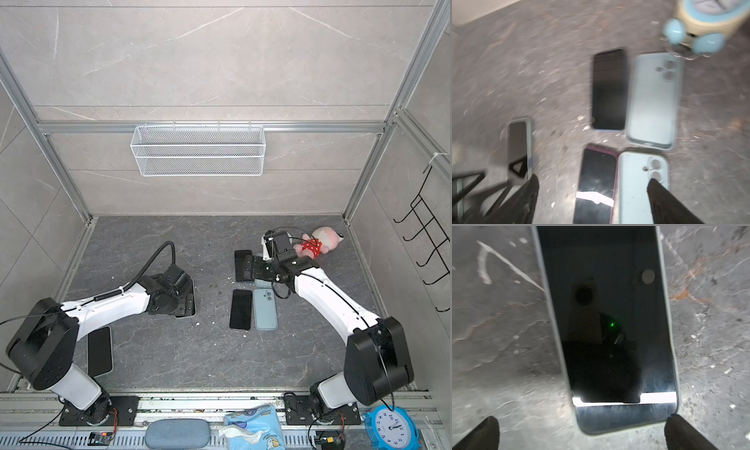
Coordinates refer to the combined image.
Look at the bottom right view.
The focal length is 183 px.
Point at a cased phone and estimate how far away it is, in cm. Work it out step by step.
Position in the image: (604, 305)
Edge pixels: (549, 314), (666, 292)
Span in the image = sqrt((666 - 549)**2 + (314 - 292)**2) = 119 px
Real span ~ 8.1 cm
Distance = focal length * real span / span in the image = 183 * 8.1 / 119 = 12.5 cm
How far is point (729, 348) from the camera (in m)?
0.129
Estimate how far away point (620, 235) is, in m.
0.118
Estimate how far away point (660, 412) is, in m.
0.134
